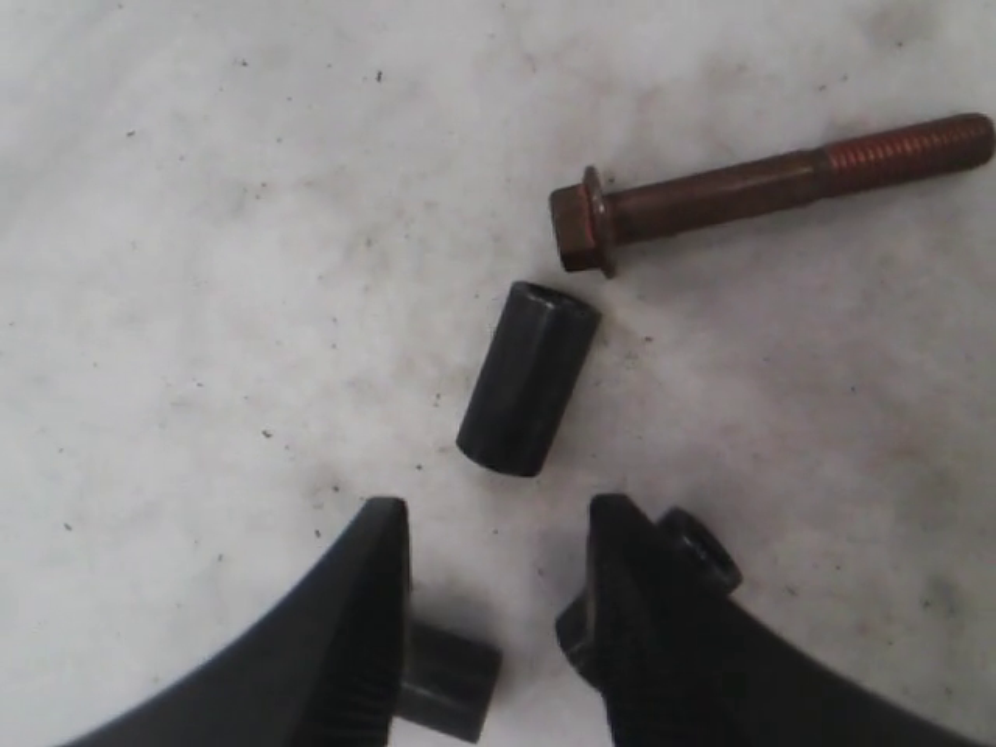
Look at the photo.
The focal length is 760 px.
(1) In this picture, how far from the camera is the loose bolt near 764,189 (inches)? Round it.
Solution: about 5 in
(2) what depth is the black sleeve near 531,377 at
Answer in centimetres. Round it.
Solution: about 14 cm
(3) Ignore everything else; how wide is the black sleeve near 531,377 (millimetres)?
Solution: about 17 mm
